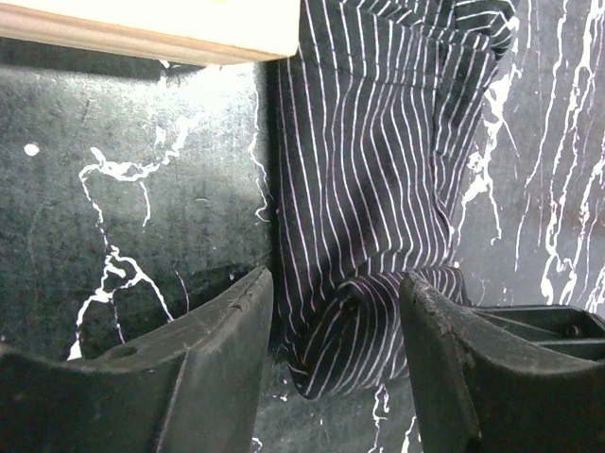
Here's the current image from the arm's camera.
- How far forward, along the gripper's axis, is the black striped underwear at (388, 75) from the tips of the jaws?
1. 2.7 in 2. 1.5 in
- 1
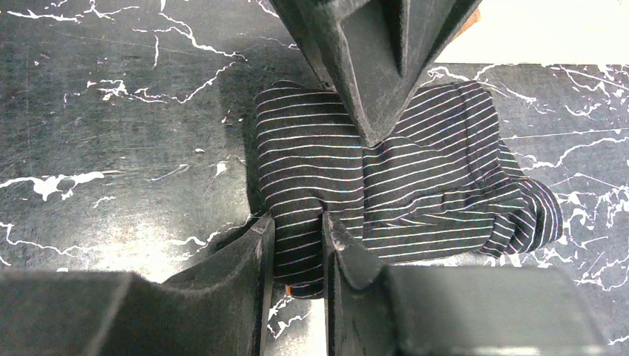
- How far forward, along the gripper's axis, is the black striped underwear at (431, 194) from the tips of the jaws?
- 0.9 in
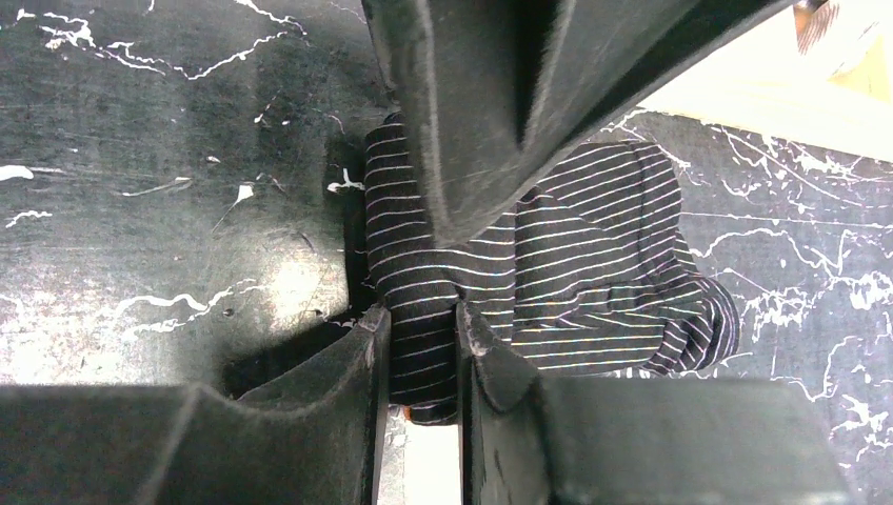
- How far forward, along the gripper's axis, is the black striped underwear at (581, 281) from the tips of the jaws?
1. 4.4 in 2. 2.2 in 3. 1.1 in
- 3
